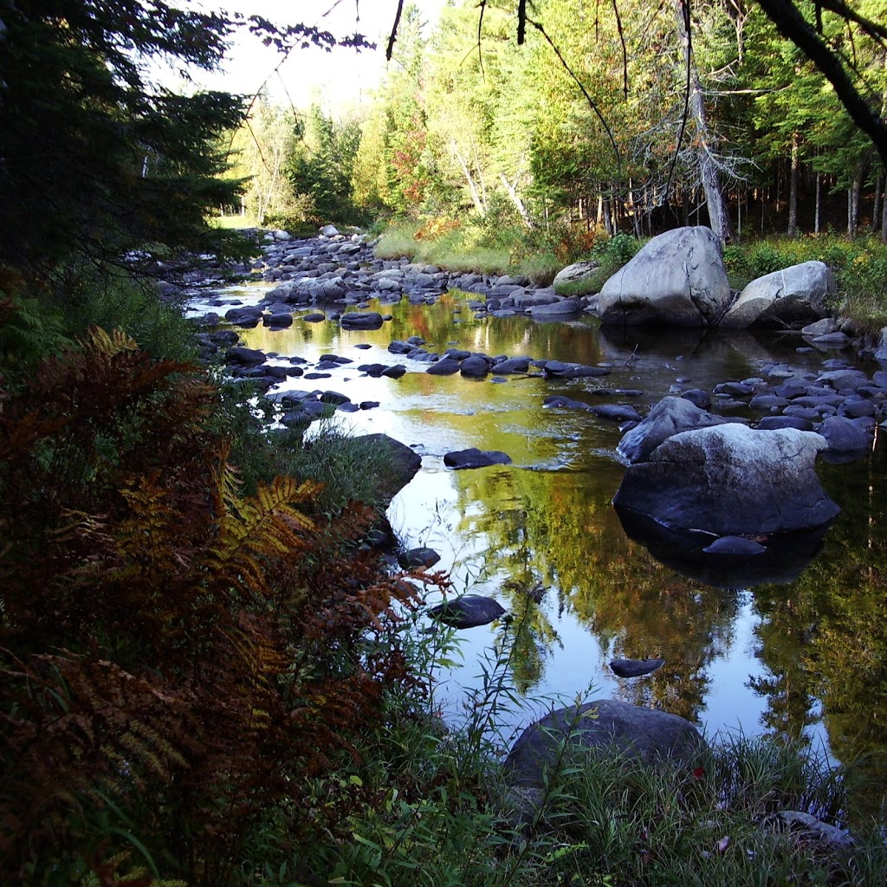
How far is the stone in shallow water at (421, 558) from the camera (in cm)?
622.7
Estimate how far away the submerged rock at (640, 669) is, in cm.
507.4
